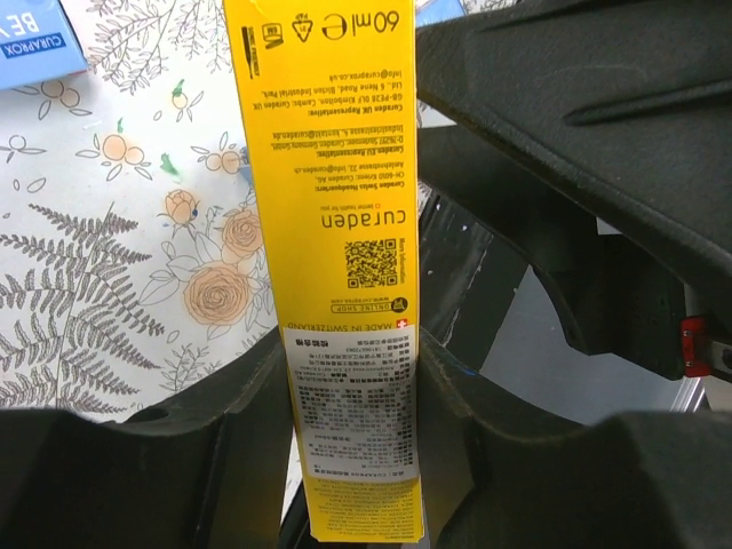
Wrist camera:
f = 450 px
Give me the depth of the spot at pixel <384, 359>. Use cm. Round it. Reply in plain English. The spot at pixel <384, 359> sits about 11 centimeters away.
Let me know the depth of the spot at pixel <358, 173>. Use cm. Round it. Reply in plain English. The depth is 10 centimeters.
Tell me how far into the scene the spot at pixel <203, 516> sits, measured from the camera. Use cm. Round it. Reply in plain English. The spot at pixel <203, 516> sits about 6 centimeters away.
